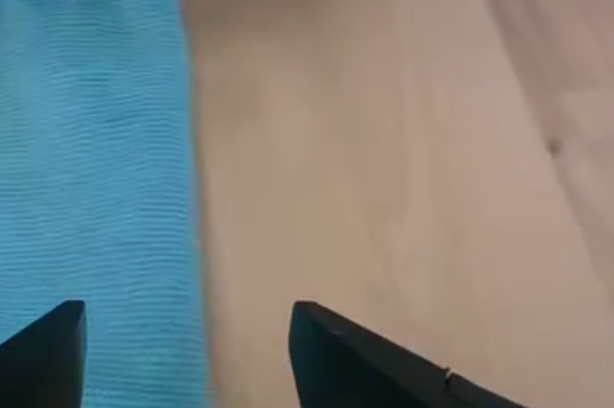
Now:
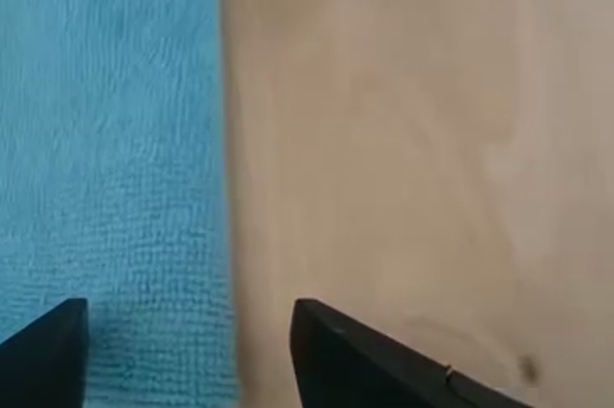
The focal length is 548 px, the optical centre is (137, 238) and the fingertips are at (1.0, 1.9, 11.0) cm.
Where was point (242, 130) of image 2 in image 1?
[208, 207]
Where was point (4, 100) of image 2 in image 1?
[19, 174]
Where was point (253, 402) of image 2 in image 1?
out of view
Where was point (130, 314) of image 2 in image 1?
[126, 349]
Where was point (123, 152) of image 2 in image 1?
[119, 222]
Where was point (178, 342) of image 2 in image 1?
[164, 371]
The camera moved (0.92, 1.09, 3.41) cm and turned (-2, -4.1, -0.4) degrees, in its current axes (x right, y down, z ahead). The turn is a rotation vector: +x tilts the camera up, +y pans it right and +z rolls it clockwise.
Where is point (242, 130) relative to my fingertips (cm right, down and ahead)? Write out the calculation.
In image 1: (208, 207)
Lens distortion: small
With the camera's turn undone = (208, 207) rotated by (2, 4.1, 0.4) degrees = (249, 188)
Disparity in y = 188 - 130 = 58 px
Pixels from centre = 188 - 238 = -50 px
Depth = (focal length * move down - pixels from centre * move ahead) / disparity = (548 * 1.09 - (-50) * 3.41) / 58 = (597.32 - (-170.5)) / 58 = 767.82 / 58 = 13.2 cm
Right of the camera = (x - centre x) * depth / focal length = (242 - 137) * 13.2 / 548 = 2.5 cm
Down from the camera = (y - centre y) * depth / focal length = (130 - 238) * 13.2 / 548 = -2.6 cm
Offset = (right, down, depth) - fingertips = (2.5, -2.6, 13.2) - (1.0, 1.9, 11.0) = (1.5, -4.5, 2.2) cm
Between the fingers? no
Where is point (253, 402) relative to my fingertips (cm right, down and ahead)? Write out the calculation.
In image 1: out of view, so can't triangulate
Estimated depth ~ 11.5 cm
Right of the camera = (x - centre x) * depth / focal length = (253 - 137) * 11.5 / 548 = 2.4 cm
Down from the camera = (y - centre y) * depth / focal length = (402 - 238) * 11.5 / 548 = 3.4 cm
Offset = (right, down, depth) - fingertips = (2.4, 3.4, 11.5) - (1.0, 1.9, 11.0) = (1.4, 1.5, 0.5) cm
Between the fingers? maybe
